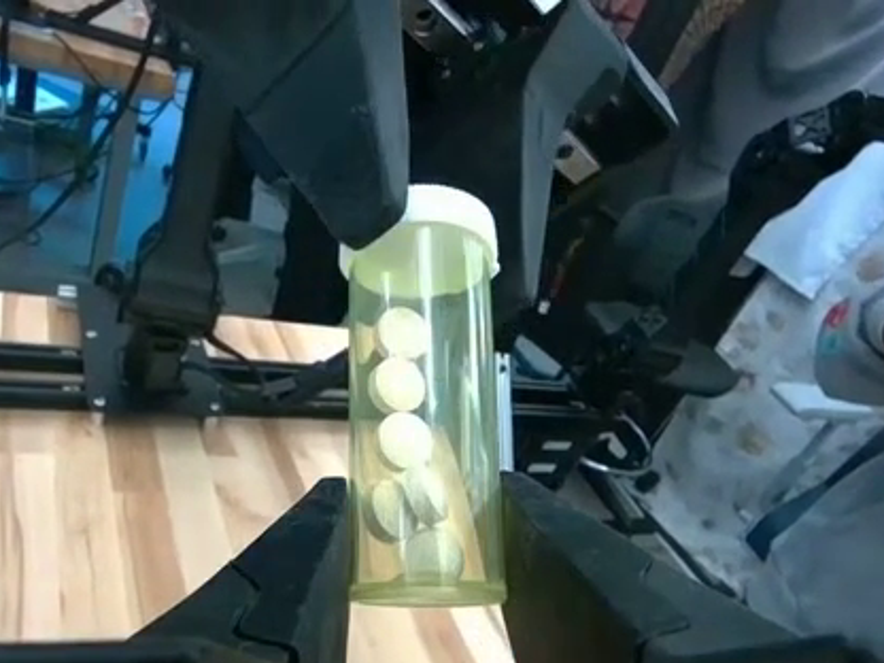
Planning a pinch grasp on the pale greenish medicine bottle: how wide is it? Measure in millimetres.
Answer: 22
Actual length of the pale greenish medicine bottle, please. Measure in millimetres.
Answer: 62
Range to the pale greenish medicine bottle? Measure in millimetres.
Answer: 101
